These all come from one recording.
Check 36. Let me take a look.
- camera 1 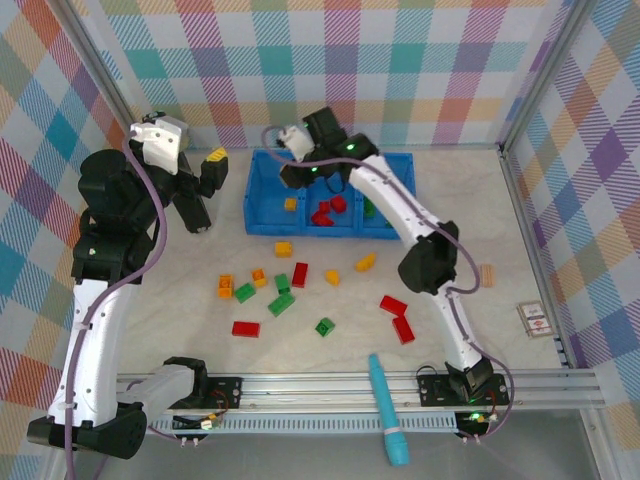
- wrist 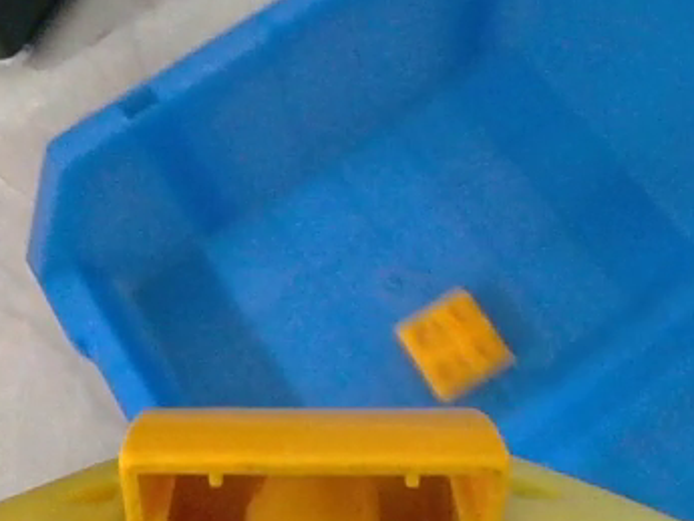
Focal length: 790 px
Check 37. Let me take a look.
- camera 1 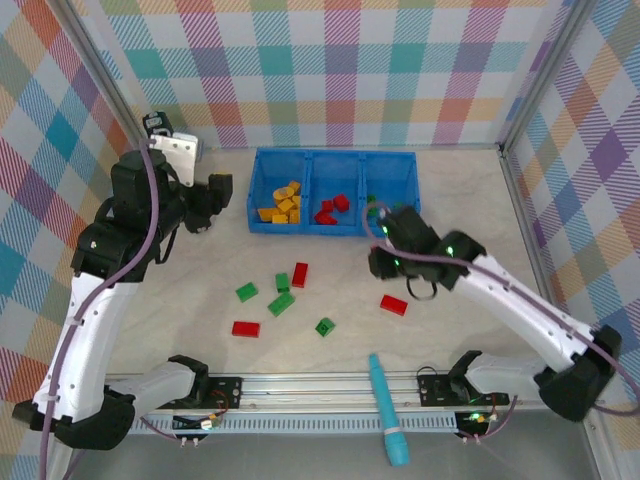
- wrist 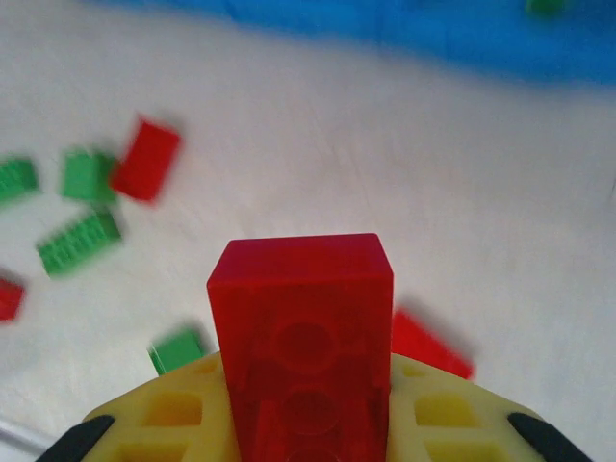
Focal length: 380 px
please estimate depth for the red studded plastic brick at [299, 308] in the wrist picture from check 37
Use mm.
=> 63
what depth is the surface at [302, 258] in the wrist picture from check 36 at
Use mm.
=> 339
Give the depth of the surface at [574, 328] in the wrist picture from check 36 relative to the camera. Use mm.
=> 325
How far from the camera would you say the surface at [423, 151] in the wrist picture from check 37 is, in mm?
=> 274
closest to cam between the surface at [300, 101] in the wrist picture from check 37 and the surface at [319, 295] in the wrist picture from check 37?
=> surface at [319, 295] in the wrist picture from check 37
